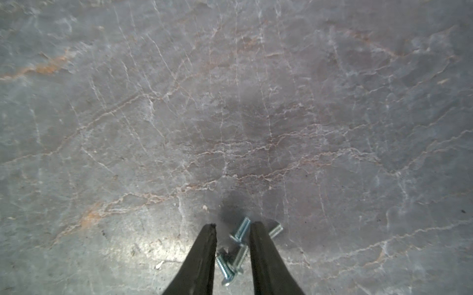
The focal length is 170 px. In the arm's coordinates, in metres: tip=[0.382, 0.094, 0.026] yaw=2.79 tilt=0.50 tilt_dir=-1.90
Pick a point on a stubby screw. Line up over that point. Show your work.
Stubby screw: at (235, 265)
Where the gripper would land: (234, 224)
Offset right in the image ~ 0.001 m
Offset up in the image ~ -0.025 m
Image right, in the arm's axes = (cos(yaw), sin(yaw)) = (cos(2.79), sin(2.79)) = (-0.939, 0.344)
Image up, in the arm's axes = (-sin(yaw), cos(yaw)) = (-0.344, -0.939)
Move = offset right * image right + offset up * image up = 0.001 * (-0.939, 0.344) + (-0.025) * (-0.344, -0.939) = (0.008, 0.024) m
Goal = tip + move = (0.382, 0.094) + (0.008, 0.024) = (0.390, 0.118) m
Distance to move = sqrt(0.008**2 + 0.024**2) = 0.025 m
Lined up before the move (within 0.02 m)? 0.025 >= 0.02, so no
